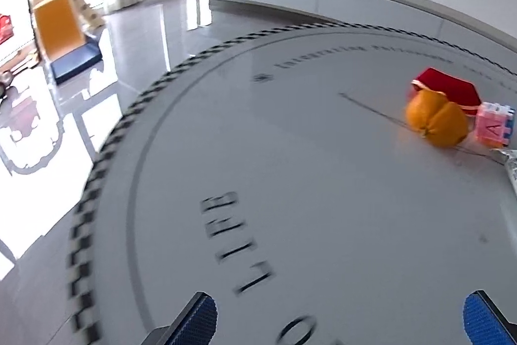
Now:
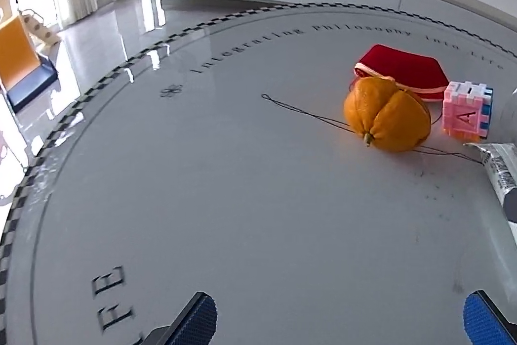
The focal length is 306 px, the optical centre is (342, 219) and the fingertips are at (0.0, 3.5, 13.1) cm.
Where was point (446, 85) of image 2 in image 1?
[479, 104]
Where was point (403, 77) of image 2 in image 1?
[448, 95]
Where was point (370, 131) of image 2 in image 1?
[427, 127]
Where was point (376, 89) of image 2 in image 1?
[433, 98]
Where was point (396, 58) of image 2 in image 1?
[444, 80]
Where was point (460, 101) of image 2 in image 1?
[490, 116]
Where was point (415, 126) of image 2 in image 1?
[458, 129]
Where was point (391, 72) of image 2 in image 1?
[440, 89]
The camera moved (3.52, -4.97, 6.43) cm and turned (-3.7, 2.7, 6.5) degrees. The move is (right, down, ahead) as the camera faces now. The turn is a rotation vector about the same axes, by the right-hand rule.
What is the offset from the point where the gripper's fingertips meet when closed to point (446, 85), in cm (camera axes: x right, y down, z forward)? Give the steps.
In image 1: (479, 104)
Lens distortion: too large to triangulate
Estimated depth ≈ 25.7 cm
Right of the camera ≈ 9.8 cm
Down from the camera ≈ -12.6 cm
Offset = (right, down, depth) − fingertips = (9.8, -12.6, 25.7) − (0.0, 3.5, 13.1) = (9.8, -16.1, 12.6) cm
Would closing now pinch that exact spot? no
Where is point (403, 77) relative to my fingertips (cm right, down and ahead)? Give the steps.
In image 1: (448, 95)
Lens distortion: too large to triangulate
Estimated depth ≈ 25.0 cm
Right of the camera ≈ 5.5 cm
Down from the camera ≈ -12.7 cm
Offset = (right, down, depth) − fingertips = (5.5, -12.7, 25.0) − (0.0, 3.5, 13.1) = (5.5, -16.2, 11.9) cm
Would closing now pinch that exact spot? no
